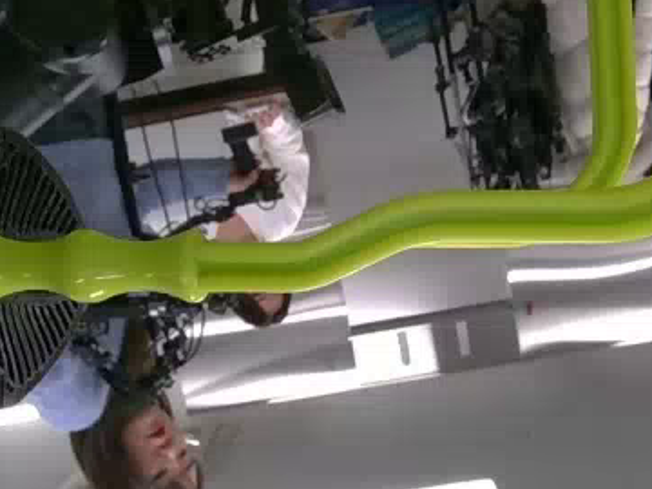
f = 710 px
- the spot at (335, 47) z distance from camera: 4.86 meters
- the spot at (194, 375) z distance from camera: 4.08 meters
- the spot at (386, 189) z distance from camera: 4.97 meters
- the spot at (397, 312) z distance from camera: 4.23 meters
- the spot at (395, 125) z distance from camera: 4.90 meters
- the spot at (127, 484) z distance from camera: 1.19 meters
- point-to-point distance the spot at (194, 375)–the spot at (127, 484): 2.95 meters
